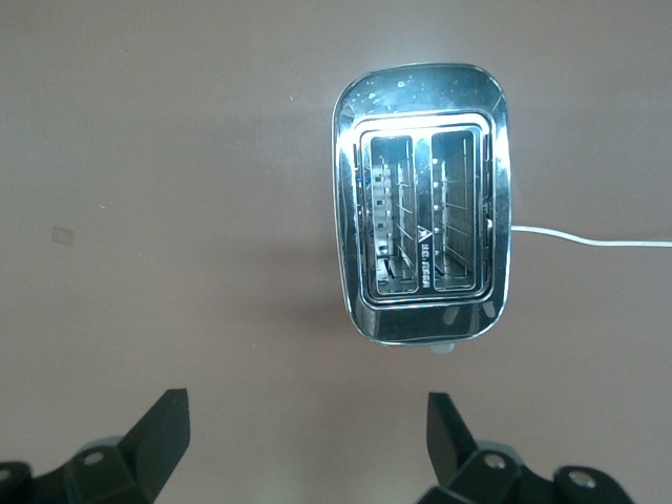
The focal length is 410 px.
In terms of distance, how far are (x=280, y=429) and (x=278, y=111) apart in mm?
452

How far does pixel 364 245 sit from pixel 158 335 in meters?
0.374

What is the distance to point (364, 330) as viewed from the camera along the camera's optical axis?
378 mm

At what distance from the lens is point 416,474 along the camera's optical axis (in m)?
0.612

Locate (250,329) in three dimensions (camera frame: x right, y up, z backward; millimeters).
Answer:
(-124, -106, -573)

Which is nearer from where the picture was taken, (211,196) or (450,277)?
(450,277)

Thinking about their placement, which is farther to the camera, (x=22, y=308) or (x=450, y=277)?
(x=22, y=308)

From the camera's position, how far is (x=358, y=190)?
0.354m

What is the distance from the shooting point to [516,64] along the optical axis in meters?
0.501

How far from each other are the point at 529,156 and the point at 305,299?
351 mm

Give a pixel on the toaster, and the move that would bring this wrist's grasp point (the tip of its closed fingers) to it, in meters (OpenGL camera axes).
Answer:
[422,200], offset (0.085, 0.108, -0.198)

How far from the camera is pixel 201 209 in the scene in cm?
54.2

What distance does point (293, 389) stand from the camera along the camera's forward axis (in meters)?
0.589

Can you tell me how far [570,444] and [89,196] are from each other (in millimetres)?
769

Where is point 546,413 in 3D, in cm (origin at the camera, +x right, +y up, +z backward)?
(30.3, -23.3, -58.8)

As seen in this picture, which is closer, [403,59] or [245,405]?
[403,59]

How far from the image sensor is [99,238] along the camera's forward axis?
55.1cm

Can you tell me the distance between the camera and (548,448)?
1.964 feet
